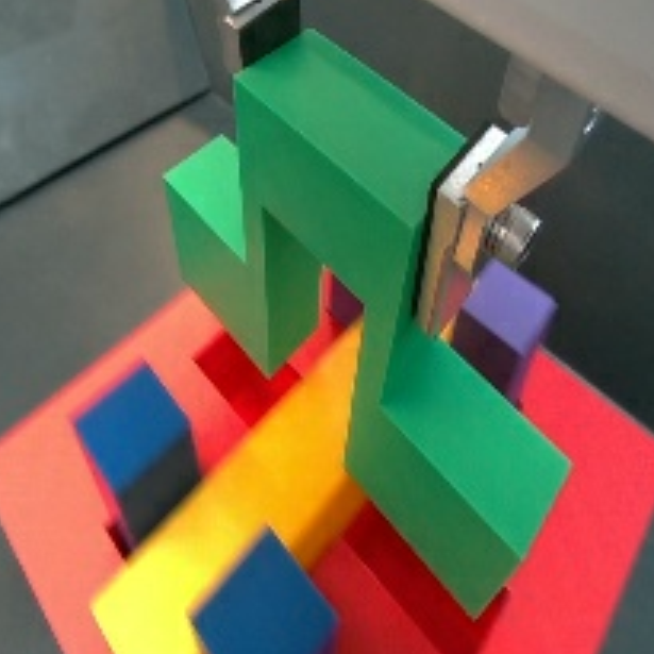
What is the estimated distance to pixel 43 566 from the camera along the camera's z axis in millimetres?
197

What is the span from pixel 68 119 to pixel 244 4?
367mm

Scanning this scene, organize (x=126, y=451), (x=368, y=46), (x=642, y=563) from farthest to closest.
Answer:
1. (x=368, y=46)
2. (x=642, y=563)
3. (x=126, y=451)

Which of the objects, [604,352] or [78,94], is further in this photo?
[78,94]

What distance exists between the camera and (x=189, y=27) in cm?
49.1

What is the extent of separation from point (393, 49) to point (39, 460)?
0.297 meters

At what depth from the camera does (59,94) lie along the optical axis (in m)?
0.422

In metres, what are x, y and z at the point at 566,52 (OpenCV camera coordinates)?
(0.031, -0.026, 0.063)

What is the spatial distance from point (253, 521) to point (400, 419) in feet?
0.228

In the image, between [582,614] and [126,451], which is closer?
[126,451]

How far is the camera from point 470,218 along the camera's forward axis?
0.099 meters

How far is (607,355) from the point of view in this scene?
12.26 inches

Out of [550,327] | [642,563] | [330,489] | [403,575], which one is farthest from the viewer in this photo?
[550,327]

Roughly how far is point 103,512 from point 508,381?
174 millimetres

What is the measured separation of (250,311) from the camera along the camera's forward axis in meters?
0.181

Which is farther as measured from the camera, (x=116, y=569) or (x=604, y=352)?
(x=604, y=352)

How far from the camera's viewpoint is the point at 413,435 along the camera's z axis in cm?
14.1

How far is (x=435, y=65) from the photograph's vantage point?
1.115 feet

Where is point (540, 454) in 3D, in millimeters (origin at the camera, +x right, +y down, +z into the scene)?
(61, 27, 141)

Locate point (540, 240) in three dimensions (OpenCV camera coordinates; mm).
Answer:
(138, -42, 322)

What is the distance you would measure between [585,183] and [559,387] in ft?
0.339

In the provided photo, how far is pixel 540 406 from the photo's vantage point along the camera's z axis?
0.246 metres

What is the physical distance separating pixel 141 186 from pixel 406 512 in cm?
34.1
